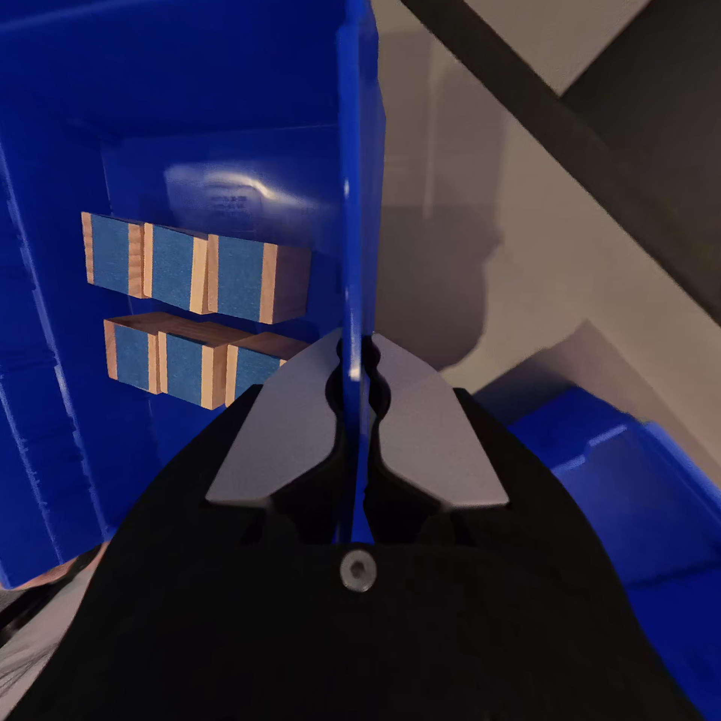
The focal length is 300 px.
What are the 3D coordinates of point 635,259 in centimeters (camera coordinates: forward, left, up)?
(21.2, -19.3, 7.1)

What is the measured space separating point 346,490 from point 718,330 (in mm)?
279

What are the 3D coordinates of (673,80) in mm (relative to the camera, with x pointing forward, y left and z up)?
(184, -191, 171)

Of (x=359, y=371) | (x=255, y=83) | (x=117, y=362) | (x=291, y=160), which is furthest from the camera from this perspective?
(x=117, y=362)

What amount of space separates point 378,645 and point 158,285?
0.185 meters

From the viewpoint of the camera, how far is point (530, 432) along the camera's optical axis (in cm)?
22.8

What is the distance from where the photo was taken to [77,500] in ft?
0.651

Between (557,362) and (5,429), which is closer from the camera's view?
(5,429)

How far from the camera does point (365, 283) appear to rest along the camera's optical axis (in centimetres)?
9.9

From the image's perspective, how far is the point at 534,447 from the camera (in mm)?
203

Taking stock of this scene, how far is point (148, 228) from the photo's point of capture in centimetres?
15.7

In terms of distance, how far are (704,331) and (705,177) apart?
100 millimetres

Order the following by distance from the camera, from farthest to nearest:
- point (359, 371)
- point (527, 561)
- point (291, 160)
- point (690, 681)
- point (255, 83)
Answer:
point (690, 681) > point (291, 160) > point (255, 83) > point (359, 371) > point (527, 561)

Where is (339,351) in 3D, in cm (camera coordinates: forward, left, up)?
(11.2, 0.8, 0.3)

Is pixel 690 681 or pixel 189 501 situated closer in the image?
pixel 189 501

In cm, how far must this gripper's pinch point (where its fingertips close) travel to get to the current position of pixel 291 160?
10.4

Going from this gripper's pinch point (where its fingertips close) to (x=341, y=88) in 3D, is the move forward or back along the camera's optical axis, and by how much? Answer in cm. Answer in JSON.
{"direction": "back", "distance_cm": 7.0}

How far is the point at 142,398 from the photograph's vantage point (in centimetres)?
22.9

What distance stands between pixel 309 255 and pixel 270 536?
143 mm

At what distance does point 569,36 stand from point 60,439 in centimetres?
40.9

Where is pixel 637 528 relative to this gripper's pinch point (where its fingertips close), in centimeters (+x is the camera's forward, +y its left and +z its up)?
(11.2, -23.4, -15.2)

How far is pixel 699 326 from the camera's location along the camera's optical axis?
8.28 inches

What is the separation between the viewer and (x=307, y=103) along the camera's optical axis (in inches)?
5.54

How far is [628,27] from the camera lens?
0.185 metres

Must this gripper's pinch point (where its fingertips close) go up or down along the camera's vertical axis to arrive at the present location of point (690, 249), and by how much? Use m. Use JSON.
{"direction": "up", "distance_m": 0.064}

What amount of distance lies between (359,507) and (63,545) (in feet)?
0.679

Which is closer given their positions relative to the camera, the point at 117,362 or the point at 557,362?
the point at 117,362
